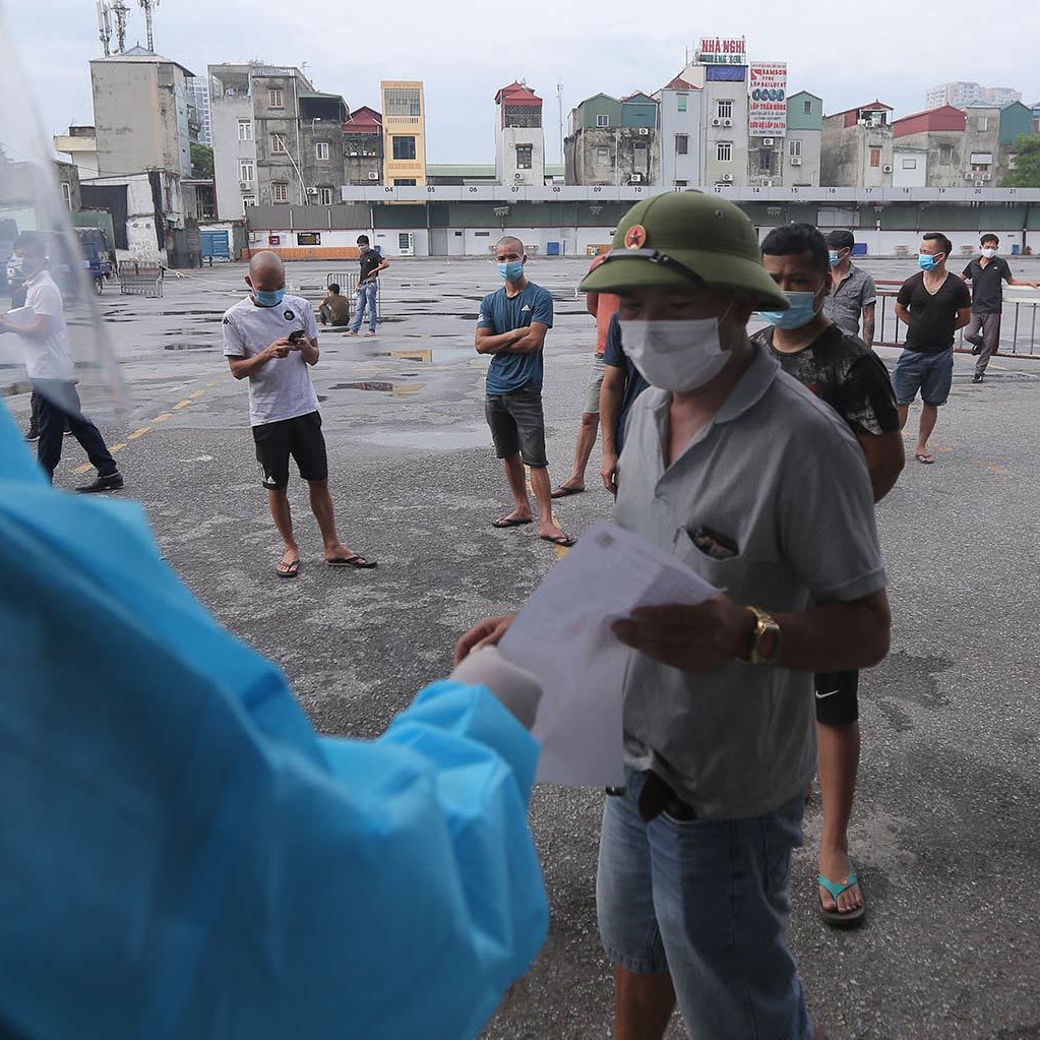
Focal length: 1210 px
deeper of the man in black t-shirt at pixel (885, 459) and the gray polo shirt at pixel (776, 570) = man in black t-shirt
object length the man in black t-shirt at pixel (885, 459) (meters) = 1.72
viewer distance to the green pith helmet at pixel (686, 250) (meters) = 1.86
